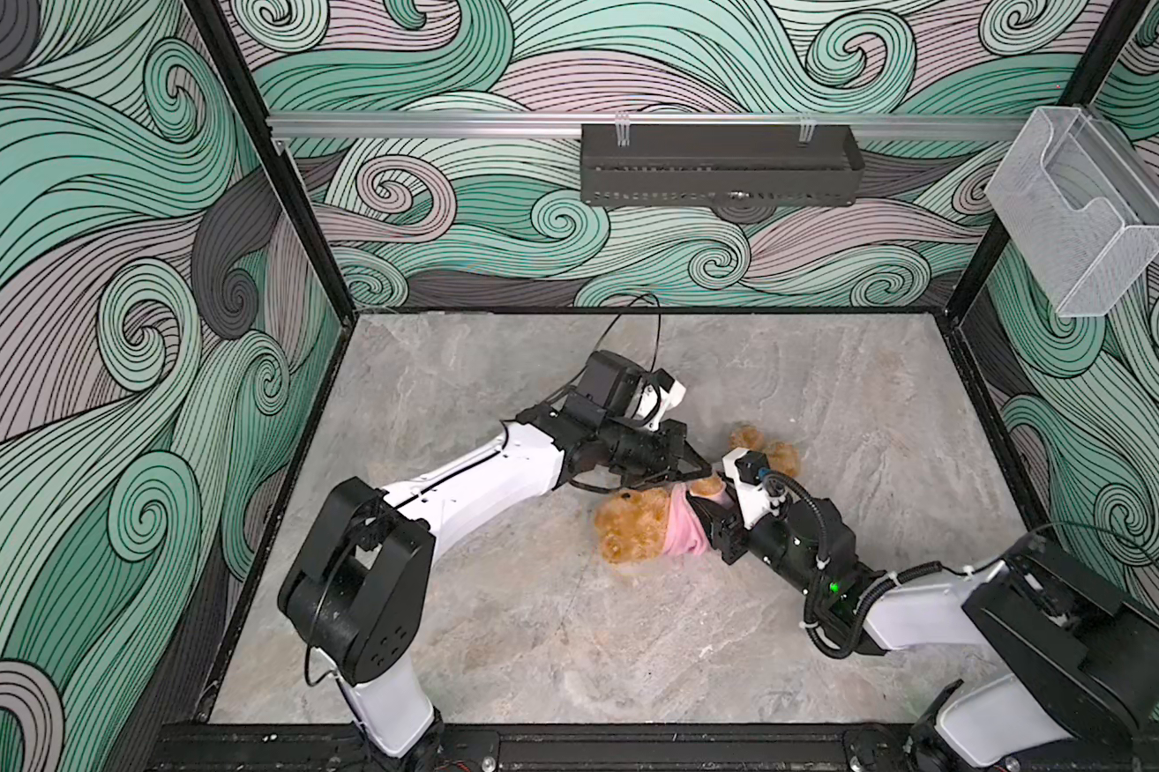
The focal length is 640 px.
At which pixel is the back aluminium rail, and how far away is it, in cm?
(281, 127), 96.3 cm
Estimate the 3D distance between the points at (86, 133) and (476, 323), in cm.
63.7
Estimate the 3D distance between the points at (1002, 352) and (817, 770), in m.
0.77
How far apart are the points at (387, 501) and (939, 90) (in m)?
0.94
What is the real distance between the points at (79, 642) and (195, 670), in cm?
20.8
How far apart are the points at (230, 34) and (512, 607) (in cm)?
87.0
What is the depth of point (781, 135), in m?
0.96
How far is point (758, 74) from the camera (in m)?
0.93
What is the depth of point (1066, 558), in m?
0.50
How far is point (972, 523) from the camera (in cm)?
95.3
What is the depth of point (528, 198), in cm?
109.5
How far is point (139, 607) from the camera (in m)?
0.75
